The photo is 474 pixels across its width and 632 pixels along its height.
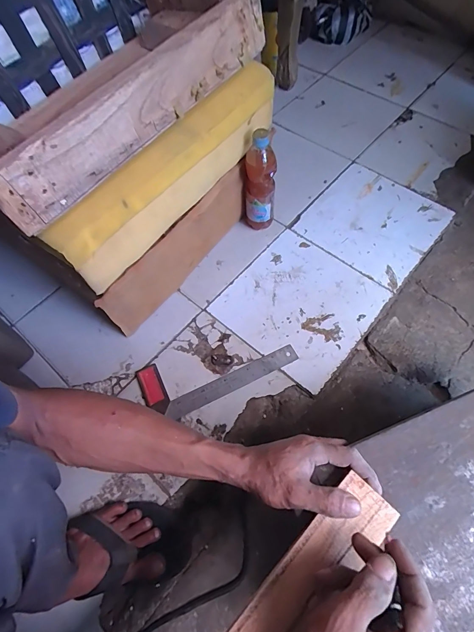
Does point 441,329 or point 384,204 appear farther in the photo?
point 384,204

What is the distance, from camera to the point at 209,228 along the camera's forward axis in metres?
0.697

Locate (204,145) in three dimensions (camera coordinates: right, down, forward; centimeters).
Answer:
(-5.5, -29.1, 56.7)

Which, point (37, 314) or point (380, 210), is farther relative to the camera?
point (380, 210)

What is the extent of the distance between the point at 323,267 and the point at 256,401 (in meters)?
0.342

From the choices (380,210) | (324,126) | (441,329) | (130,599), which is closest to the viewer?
(130,599)

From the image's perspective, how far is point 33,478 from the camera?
260 millimetres

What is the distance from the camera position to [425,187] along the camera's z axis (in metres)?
0.850

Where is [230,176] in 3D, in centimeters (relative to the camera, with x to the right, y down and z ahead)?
(-1.3, -28.8, 68.4)

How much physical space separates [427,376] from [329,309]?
0.227m

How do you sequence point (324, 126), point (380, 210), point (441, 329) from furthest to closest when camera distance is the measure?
point (324, 126), point (380, 210), point (441, 329)

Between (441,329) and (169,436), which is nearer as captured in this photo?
(169,436)

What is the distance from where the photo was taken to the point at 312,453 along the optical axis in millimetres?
354

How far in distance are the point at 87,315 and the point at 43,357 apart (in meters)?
0.122

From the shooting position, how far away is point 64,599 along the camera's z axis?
0.471 metres

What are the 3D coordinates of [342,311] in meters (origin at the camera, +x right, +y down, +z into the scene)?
(0.225, -0.010, 0.706)

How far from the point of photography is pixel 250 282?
75.4cm

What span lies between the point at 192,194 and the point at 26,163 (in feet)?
0.918

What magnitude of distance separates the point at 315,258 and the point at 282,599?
0.626 m

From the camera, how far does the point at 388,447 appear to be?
1.225 ft

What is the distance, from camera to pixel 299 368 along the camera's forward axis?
0.657m

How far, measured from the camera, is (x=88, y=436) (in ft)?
1.157

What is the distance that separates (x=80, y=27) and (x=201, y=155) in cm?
29.6
